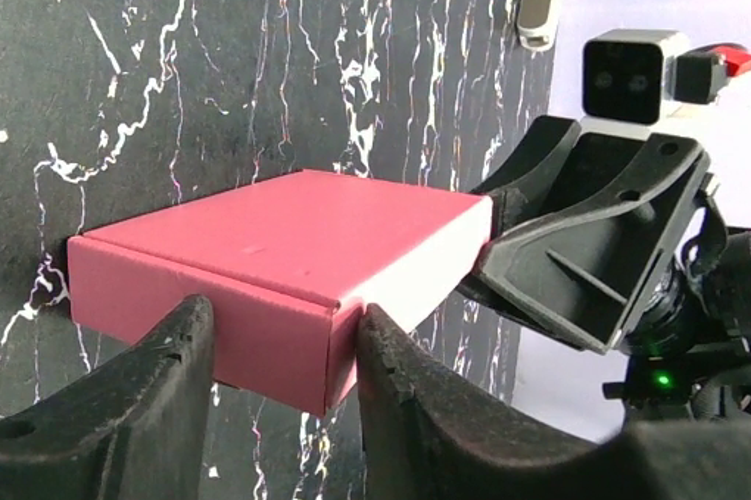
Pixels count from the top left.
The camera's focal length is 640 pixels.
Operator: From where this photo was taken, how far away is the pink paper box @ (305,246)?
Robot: 167 mm
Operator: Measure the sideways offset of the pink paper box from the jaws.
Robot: 6 mm right
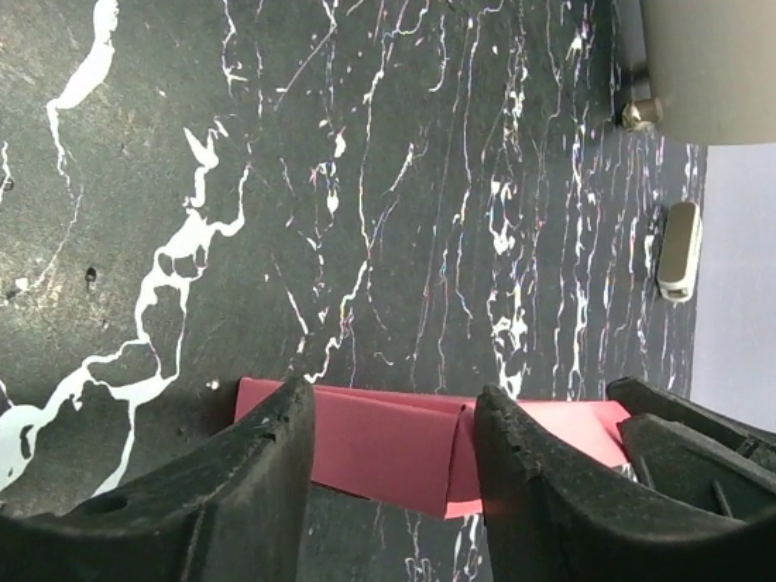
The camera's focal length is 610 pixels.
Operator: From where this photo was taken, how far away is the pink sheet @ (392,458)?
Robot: 149 mm
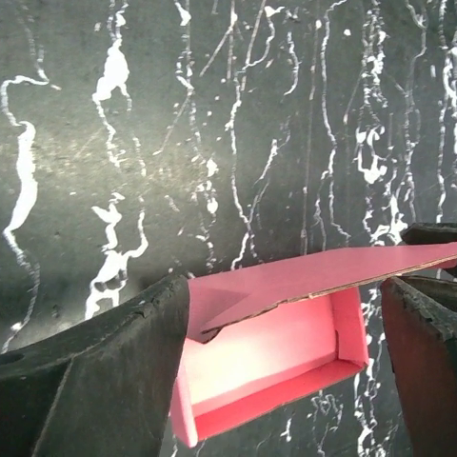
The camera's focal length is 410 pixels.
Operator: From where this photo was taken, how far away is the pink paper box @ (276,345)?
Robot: 267 mm
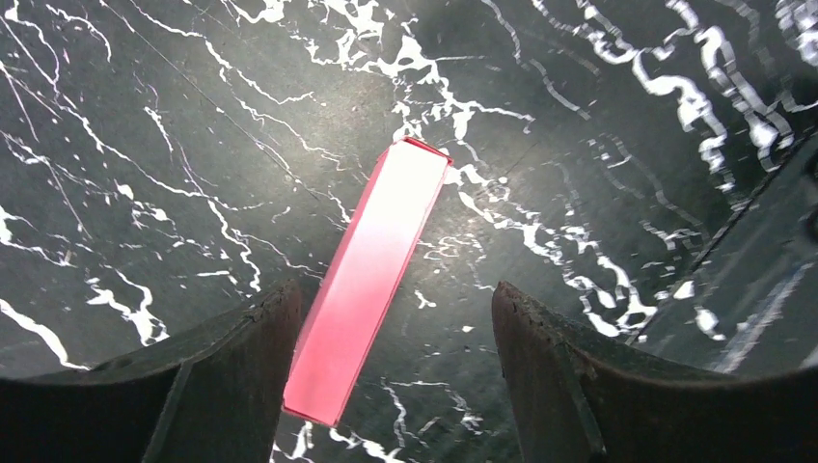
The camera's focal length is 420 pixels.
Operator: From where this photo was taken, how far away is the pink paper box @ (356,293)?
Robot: 179 mm
